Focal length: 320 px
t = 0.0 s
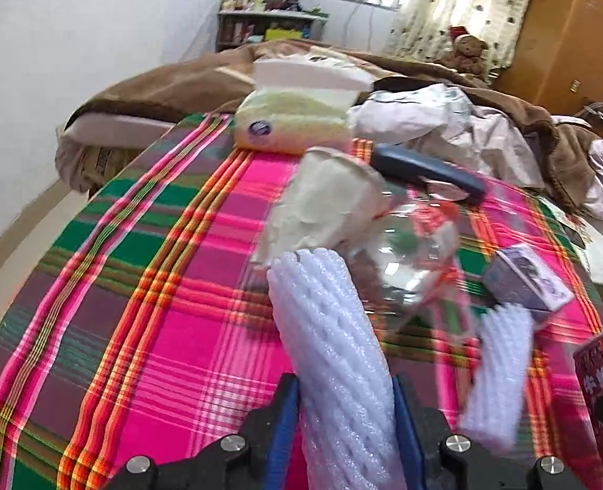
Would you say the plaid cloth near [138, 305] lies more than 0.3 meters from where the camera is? no
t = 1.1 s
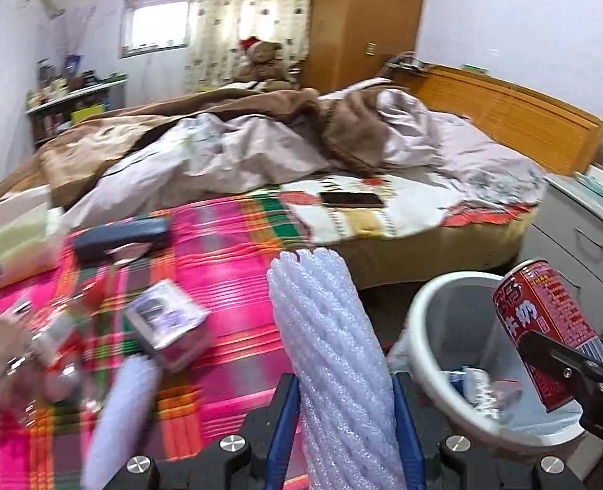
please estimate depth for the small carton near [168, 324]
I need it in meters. approximately 0.233 meters
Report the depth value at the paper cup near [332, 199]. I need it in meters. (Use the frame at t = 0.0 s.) approximately 0.184 meters
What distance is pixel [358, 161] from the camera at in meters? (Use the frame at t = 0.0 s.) approximately 0.185 meters
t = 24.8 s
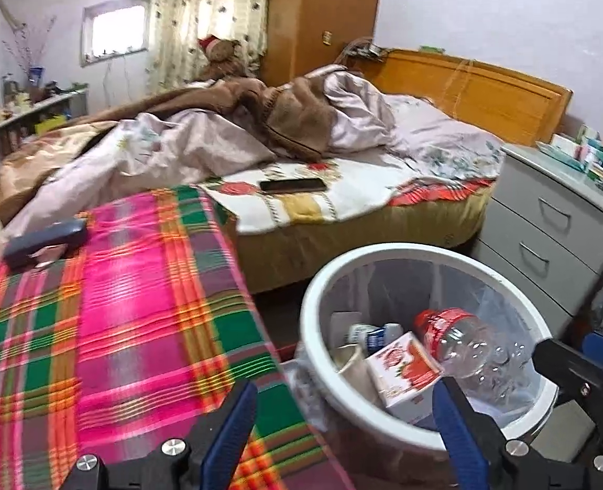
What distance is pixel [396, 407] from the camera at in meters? approximately 0.211 meters
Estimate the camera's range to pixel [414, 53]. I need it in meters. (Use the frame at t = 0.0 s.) approximately 2.121 meters
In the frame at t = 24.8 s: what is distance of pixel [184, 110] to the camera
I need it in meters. approximately 0.792 meters
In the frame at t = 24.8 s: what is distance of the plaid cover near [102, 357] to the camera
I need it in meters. approximately 0.215 meters
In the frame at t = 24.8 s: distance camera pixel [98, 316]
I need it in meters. approximately 0.252 meters
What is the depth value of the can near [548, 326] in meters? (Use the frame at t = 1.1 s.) approximately 0.132 meters
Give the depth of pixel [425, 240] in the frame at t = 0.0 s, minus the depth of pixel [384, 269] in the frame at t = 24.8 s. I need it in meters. -0.156 meters
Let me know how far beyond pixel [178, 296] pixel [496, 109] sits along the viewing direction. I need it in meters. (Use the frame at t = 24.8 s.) approximately 0.747 meters
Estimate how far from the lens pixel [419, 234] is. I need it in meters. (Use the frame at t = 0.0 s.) approximately 0.195 meters
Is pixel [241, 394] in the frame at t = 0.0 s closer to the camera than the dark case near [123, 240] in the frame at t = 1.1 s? yes
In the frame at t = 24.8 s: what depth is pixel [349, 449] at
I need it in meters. approximately 0.220 meters
